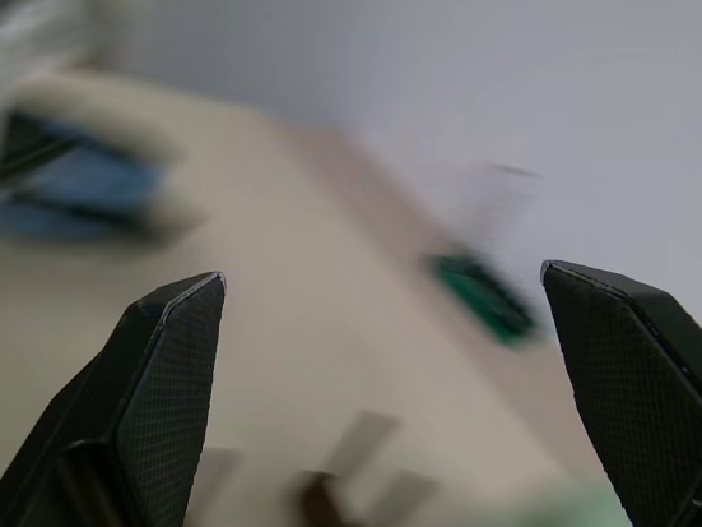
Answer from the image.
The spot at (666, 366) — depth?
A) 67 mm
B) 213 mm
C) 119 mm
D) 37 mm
A)
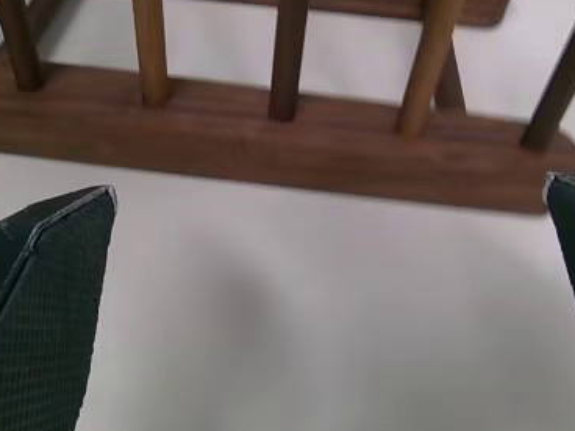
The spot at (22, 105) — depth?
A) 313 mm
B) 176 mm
B)
